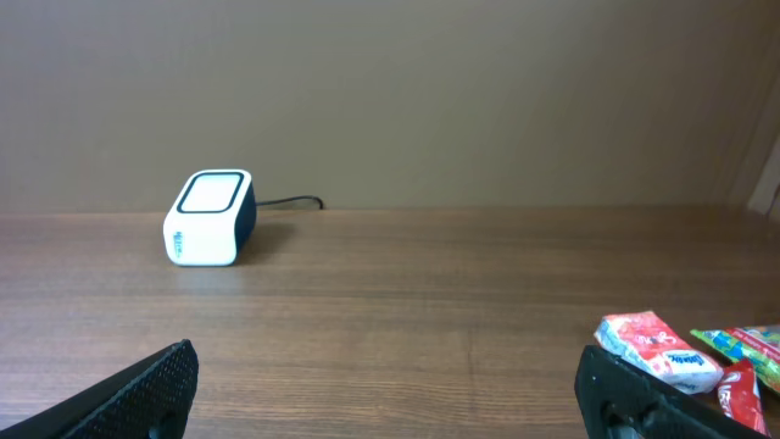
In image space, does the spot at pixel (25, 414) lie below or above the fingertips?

Below

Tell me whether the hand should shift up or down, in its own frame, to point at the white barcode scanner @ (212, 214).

Down

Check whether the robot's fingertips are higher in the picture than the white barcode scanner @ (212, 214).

No

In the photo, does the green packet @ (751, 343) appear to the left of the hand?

No

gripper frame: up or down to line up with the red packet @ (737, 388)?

Down

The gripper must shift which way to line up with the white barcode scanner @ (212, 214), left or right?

Left

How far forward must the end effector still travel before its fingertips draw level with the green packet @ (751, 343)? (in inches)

6.9 inches

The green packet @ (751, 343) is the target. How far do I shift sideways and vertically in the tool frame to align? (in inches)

11.5 inches right; 6.0 inches down

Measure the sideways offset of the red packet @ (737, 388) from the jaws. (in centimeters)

25.6 centimeters right

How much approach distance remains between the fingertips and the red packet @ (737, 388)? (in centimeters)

14.0 centimeters

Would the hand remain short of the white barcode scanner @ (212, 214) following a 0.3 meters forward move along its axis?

Yes

